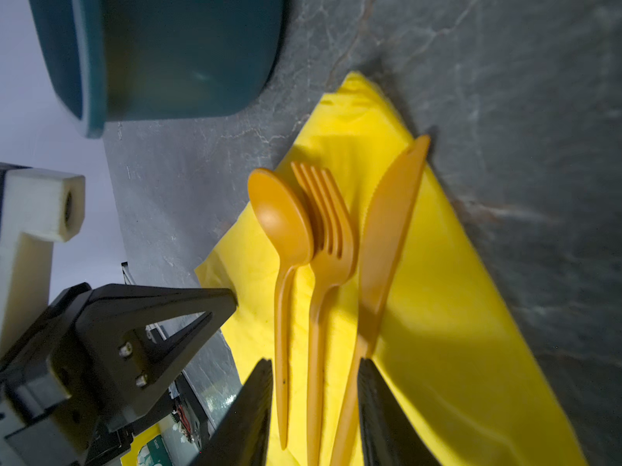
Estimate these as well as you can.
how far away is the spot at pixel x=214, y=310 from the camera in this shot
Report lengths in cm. 17.4 cm
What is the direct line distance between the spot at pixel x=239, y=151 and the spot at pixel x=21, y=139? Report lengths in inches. 20.2 in
